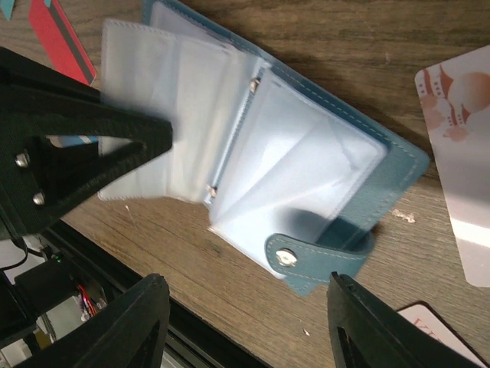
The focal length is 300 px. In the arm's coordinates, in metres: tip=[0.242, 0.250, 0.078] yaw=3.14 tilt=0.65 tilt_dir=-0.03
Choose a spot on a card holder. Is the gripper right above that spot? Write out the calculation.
Card holder: pixel (302, 174)
Going straight down, the gripper lands at: (322, 220)
Error right in the image ≈ -0.011 m
Error up in the image ≈ 0.020 m
Image right, in the arm's axes = (cos(yaw), sin(yaw)) = (cos(3.14), sin(3.14)) = (-1.000, 0.002)
Image up, in the arm's axes = (-sin(yaw), cos(yaw)) = (-0.002, -1.000)
Move = error right × image right + error up × image up = -0.011 × (-1.000, 0.002) + 0.020 × (-0.002, -1.000) = (0.011, -0.020) m
Target = tip + move = (0.242, 0.250) + (0.011, -0.020) = (0.253, 0.230) m
Length of the move = √(0.011² + (-0.020)²) = 0.023 m
Lined up (within 0.02 m)? 0.023 ≥ 0.02, so no
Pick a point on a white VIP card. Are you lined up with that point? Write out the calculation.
White VIP card: pixel (419, 314)
Going straight down, the gripper lands at: (322, 220)
Error right in the image ≈ 0.045 m
Error up in the image ≈ -0.040 m
Image right, in the arm's axes = (cos(yaw), sin(yaw)) = (cos(3.14), sin(3.14)) = (-1.000, 0.002)
Image up, in the arm's axes = (-sin(yaw), cos(yaw)) = (-0.002, -1.000)
Move = error right × image right + error up × image up = 0.045 × (-1.000, 0.002) + (-0.040) × (-0.002, -1.000) = (-0.045, 0.040) m
Target = tip + move = (0.242, 0.250) + (-0.045, 0.040) = (0.197, 0.290) m
Length of the move = √((-0.045)² + 0.040²) = 0.060 m
Lined up (within 0.02 m)? 0.060 ≥ 0.02, so no
